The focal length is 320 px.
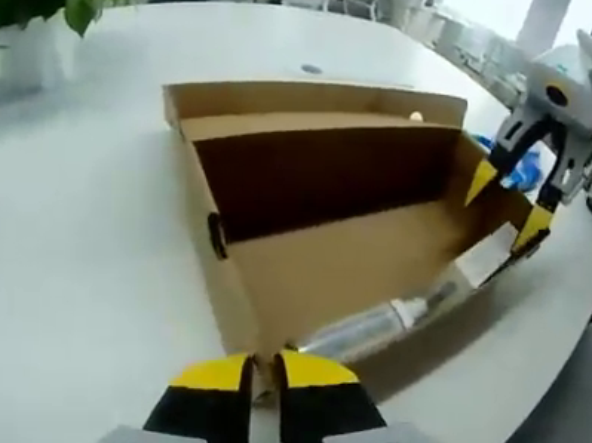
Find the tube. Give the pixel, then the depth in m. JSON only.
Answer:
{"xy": [373, 325], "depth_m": 0.199}

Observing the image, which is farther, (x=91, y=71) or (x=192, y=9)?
(x=192, y=9)

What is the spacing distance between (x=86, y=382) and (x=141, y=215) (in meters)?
0.148

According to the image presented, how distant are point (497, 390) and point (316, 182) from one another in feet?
0.846

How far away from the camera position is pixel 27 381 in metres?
0.133

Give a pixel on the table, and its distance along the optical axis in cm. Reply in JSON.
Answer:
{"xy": [2, 249], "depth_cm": 18.2}

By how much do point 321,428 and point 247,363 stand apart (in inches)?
1.61

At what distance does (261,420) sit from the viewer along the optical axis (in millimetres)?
170

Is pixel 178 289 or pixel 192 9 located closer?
pixel 178 289

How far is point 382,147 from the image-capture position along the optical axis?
271mm

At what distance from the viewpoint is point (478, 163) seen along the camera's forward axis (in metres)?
0.295

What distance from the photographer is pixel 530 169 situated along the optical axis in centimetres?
42.9

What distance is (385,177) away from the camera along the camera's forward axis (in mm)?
302

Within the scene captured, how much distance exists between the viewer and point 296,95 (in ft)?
1.210

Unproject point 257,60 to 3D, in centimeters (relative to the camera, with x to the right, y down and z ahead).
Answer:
(-6.5, -29.3, 51.1)

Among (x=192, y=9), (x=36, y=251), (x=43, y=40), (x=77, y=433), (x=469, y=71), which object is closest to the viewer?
(x=77, y=433)

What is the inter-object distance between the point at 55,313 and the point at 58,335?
0.059 feet

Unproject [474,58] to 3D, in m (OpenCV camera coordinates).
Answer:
(2.695, -2.353, 3.622)

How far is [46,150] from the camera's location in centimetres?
26.6
